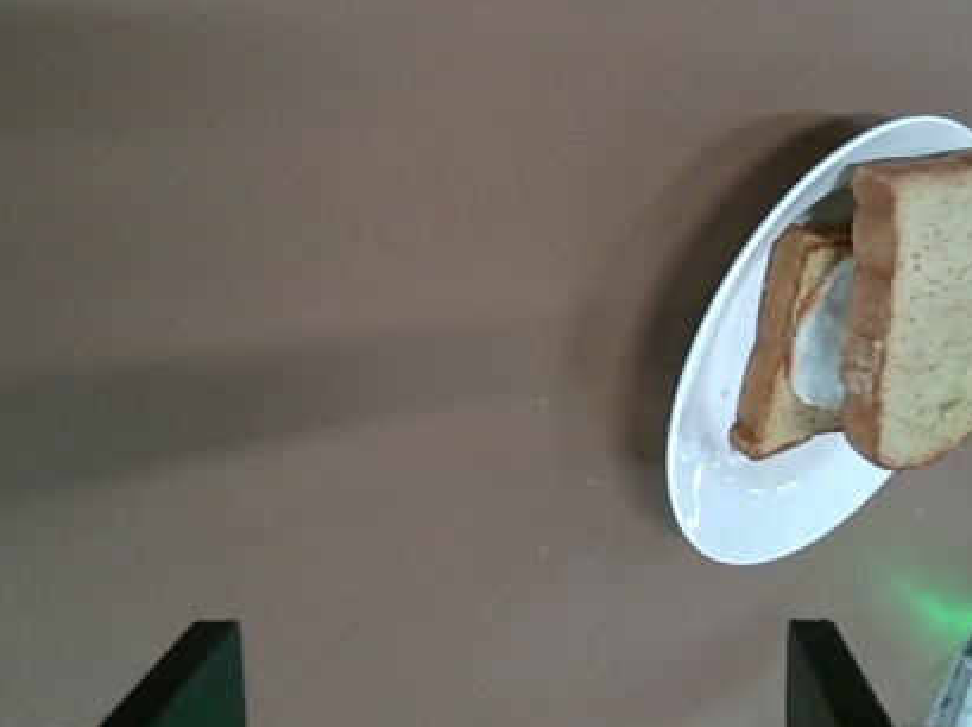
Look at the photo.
1. Is the top slice at (939, 222) to the left or right of the plate at (745, 511) in the image?
right
2. Please state whether the plate at (745, 511) is down or up from the top slice at (939, 222) in the image frame.
down
